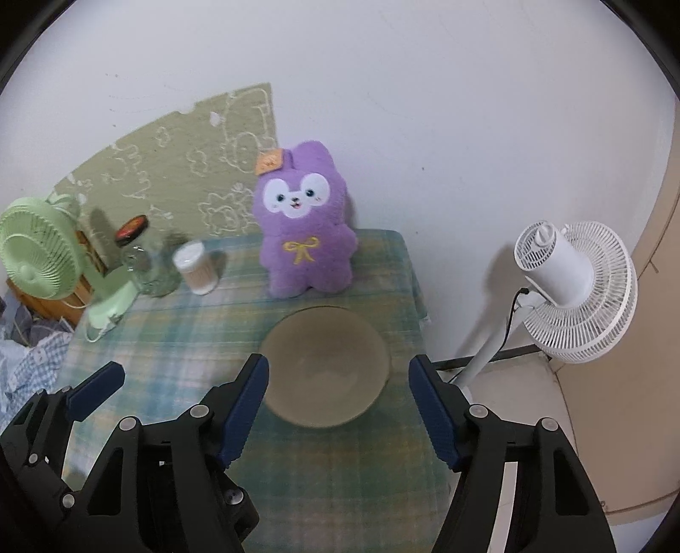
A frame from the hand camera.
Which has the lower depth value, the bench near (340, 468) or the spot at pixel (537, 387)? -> the bench near (340, 468)
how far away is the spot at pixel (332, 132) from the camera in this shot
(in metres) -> 0.34 metres
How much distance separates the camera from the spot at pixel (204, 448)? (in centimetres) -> 6 centimetres
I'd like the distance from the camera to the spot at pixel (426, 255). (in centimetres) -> 52 centimetres
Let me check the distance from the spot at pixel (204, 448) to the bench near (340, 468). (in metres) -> 0.21 metres
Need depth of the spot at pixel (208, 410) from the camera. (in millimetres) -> 73 millimetres
